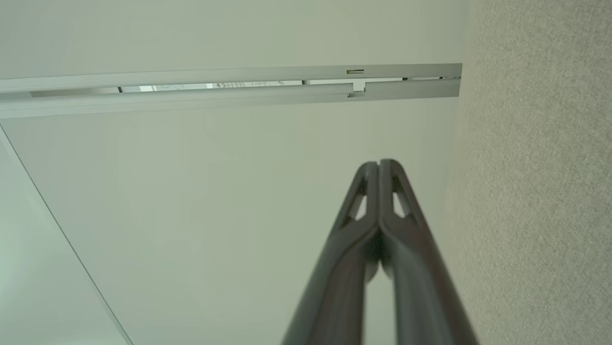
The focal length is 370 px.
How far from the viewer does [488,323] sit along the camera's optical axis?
330 millimetres

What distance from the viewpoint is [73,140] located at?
33.44 inches

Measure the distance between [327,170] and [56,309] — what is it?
0.894 m

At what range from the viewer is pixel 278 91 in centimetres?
75.1

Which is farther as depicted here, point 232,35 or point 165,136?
point 165,136

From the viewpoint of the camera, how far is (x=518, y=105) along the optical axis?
0.242 meters

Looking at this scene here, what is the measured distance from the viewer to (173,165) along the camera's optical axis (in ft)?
2.865

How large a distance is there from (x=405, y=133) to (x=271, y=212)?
38.1 cm

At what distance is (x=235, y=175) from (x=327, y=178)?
0.691 ft

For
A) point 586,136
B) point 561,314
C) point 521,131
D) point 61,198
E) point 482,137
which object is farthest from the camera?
point 61,198

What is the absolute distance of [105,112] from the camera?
806 mm

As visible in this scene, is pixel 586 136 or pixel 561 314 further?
pixel 561 314

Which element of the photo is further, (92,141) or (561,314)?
(92,141)

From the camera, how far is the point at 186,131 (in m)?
0.823

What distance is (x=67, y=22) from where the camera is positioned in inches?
28.00

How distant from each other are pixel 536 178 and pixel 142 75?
0.729 m

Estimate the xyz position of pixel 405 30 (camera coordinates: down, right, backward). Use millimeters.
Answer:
(-275, 191, -671)

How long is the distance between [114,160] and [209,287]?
0.444 m

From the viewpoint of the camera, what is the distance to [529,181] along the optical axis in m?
0.233

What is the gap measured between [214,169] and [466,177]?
62.0 cm

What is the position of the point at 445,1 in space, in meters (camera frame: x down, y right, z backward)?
(-0.321, 0.259, -0.632)

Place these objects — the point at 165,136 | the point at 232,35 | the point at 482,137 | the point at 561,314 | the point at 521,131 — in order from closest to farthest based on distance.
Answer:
the point at 561,314
the point at 521,131
the point at 482,137
the point at 232,35
the point at 165,136

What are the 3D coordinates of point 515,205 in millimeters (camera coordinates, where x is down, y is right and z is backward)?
(26, 158, -259)
